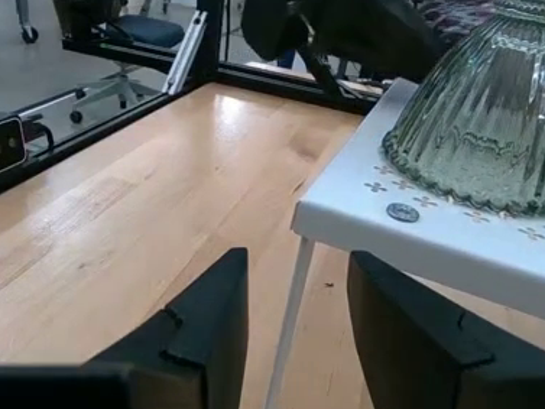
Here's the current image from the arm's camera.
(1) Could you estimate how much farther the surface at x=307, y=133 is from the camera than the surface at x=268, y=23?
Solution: 40.0 cm
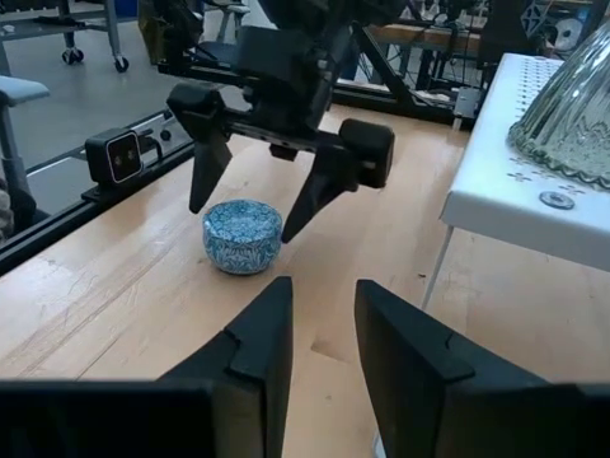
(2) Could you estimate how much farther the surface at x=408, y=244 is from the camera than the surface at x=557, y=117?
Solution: 22.8 cm
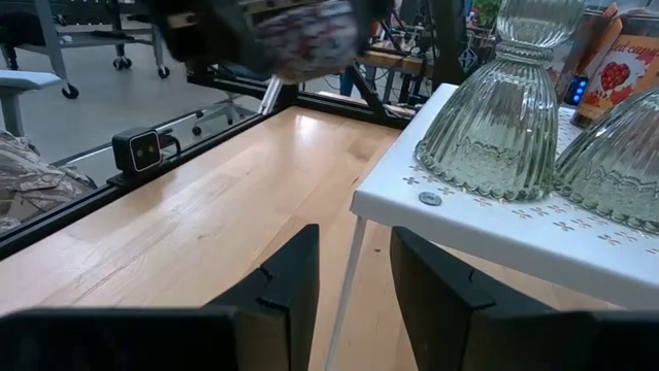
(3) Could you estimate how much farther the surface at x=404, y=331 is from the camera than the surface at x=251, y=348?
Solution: 23.0 cm
